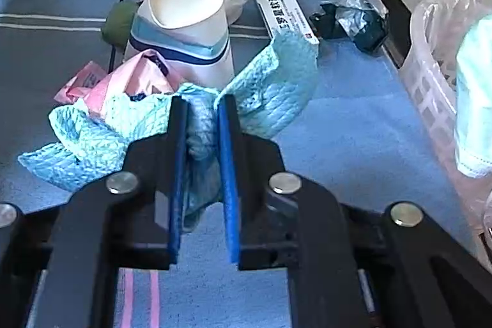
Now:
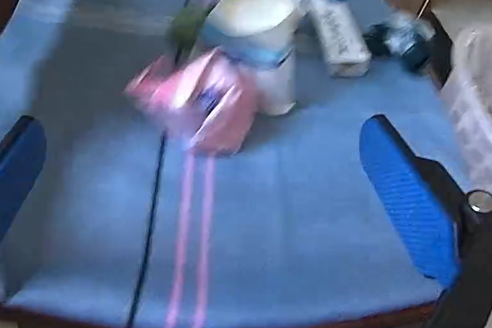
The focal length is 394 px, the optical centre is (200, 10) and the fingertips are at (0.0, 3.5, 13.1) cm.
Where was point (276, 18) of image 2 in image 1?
[205, 13]
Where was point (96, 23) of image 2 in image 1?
[30, 24]
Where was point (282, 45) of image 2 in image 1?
[218, 38]
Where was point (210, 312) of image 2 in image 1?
out of view
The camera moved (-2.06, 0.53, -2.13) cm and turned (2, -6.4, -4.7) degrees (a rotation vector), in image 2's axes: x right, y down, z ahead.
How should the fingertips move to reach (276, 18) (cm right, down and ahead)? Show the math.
Same point in image 1: (205, 13)
Lens distortion: too large to triangulate
Estimated depth ≈ 26.9 cm
Right of the camera = (x - centre x) · depth / focal length = (276 - 200) · 26.9 / 394 = 5.2 cm
Down from the camera = (y - centre y) · depth / focal length = (18 - 10) · 26.9 / 394 = 0.5 cm
Offset = (right, down, depth) - fingertips = (5.2, 0.5, 26.9) - (0.0, 3.5, 13.1) = (5.2, -3.0, 13.8) cm
Is that point where the fingertips would close? no
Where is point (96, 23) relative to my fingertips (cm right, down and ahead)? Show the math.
Same point in image 1: (30, 24)
Lens distortion: too large to triangulate
Estimated depth ≈ 36.5 cm
Right of the camera ≈ -9.8 cm
Down from the camera ≈ 1.2 cm
Offset = (right, down, depth) - fingertips = (-9.8, 1.2, 36.5) - (0.0, 3.5, 13.1) = (-9.8, -2.3, 23.4) cm
Is that point where the fingertips would close? no
